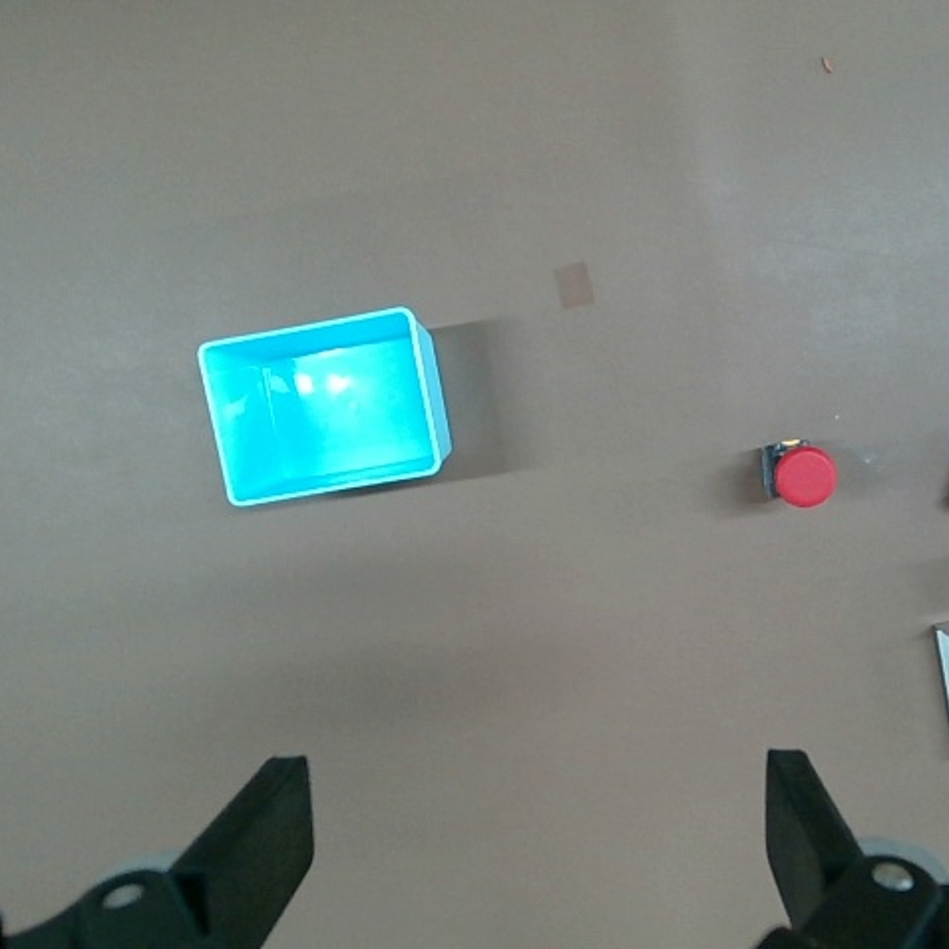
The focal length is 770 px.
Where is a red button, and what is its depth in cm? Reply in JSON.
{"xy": [804, 470], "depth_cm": 48.5}
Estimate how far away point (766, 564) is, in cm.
56.8
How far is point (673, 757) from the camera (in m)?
0.585
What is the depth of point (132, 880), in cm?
10.6
